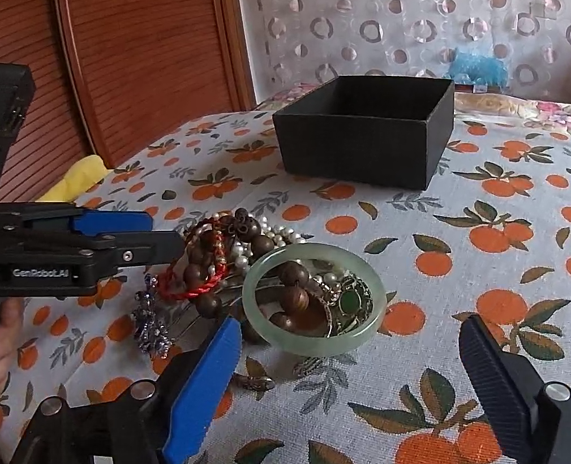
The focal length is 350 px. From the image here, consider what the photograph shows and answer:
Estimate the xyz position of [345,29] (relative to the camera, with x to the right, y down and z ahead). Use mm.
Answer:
(321, -1255, 1874)

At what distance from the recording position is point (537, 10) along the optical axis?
49.47 inches

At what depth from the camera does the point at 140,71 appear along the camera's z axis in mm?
962

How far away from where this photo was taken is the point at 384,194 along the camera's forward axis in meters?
0.251

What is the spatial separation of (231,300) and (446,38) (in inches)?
82.76

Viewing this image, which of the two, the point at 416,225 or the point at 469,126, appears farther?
the point at 469,126

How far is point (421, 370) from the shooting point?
13.7 centimetres

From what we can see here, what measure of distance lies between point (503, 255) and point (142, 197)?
32.9 centimetres

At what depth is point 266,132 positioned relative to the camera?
1.336 ft

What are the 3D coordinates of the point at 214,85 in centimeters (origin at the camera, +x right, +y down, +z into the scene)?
(-30.1, -57.9, 129.4)

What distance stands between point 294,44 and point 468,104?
1360 millimetres

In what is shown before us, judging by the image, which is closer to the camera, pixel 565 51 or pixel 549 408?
pixel 549 408

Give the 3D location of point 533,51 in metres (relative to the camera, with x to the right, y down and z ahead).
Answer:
(1.353, -1.053, 1.405)

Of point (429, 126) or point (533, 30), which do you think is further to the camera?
point (533, 30)

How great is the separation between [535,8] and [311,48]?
56.03 inches

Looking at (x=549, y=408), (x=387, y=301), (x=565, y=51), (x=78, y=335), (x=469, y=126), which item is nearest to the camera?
(x=549, y=408)

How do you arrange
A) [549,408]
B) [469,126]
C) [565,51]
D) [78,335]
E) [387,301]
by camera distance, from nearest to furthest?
[549,408], [387,301], [78,335], [469,126], [565,51]

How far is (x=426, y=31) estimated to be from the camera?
1.681 metres

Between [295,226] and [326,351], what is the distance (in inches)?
4.57

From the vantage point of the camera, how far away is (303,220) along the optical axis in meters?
0.247

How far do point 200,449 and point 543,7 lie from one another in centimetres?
223.8

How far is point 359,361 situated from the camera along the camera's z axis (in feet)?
0.494

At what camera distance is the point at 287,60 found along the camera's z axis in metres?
2.162
